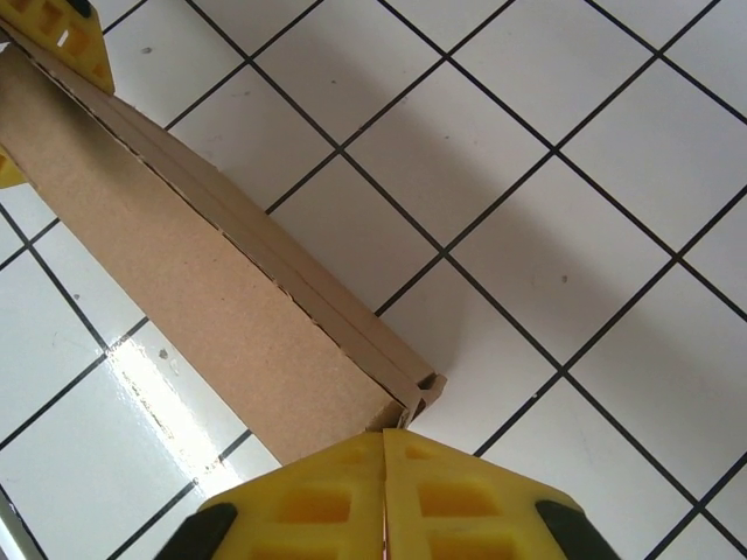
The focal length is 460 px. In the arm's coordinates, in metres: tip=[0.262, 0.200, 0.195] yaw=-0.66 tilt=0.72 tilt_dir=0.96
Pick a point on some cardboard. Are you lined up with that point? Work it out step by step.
Cardboard: at (284, 343)
Where the gripper would land, going straight down: (396, 421)
Gap right in the image ≈ -0.028 m
Gap up in the image ≈ 0.028 m
Image right, in the arm's axes = (cos(yaw), sin(yaw)) = (cos(-0.66), sin(-0.66)) = (0.790, -0.613)
Image up, in the arm's axes = (-sin(yaw), cos(yaw)) = (0.613, 0.790)
Move = gap right × image right + gap up × image up = -0.028 × (0.790, -0.613) + 0.028 × (0.613, 0.790) = (-0.005, 0.039) m
New position = tip + move = (0.262, 0.200) + (-0.005, 0.039) = (0.257, 0.239) m
Length of the move = √((-0.005)² + 0.039²) = 0.039 m
Lined up (within 0.02 m)? 0.039 ≥ 0.02, so no
